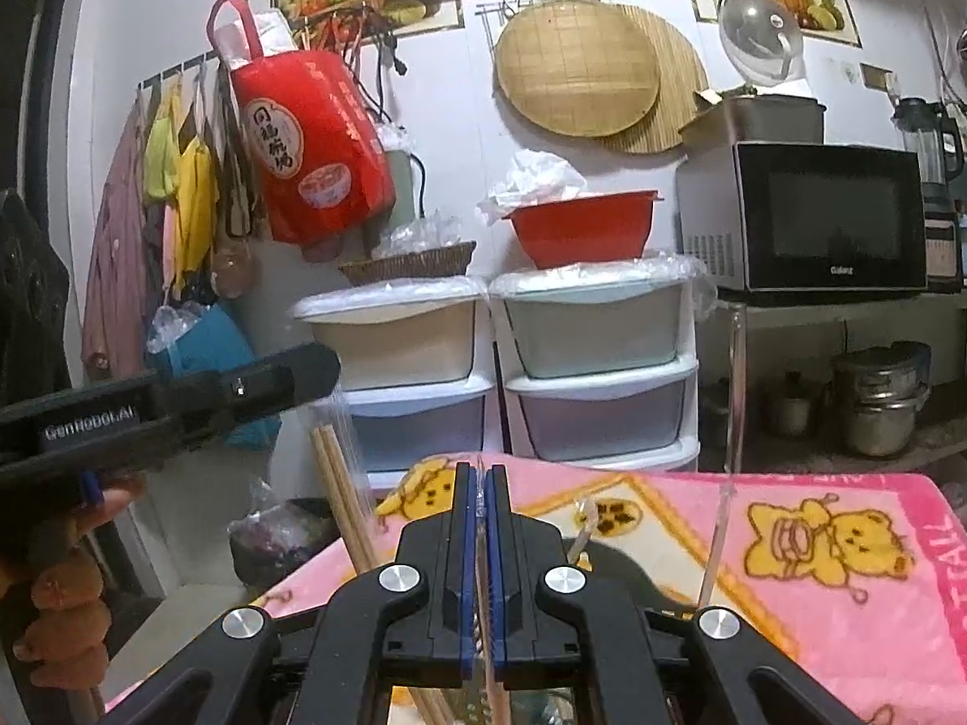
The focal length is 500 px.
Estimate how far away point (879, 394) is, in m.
0.777
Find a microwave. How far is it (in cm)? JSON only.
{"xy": [804, 218], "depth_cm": 70.0}
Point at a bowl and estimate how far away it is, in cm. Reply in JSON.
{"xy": [581, 230], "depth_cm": 81.1}
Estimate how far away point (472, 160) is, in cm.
109.0
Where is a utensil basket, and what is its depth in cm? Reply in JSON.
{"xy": [540, 720], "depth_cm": 26.6}
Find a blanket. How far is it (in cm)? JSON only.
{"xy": [848, 602], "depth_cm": 34.1}
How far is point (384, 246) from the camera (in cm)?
89.5
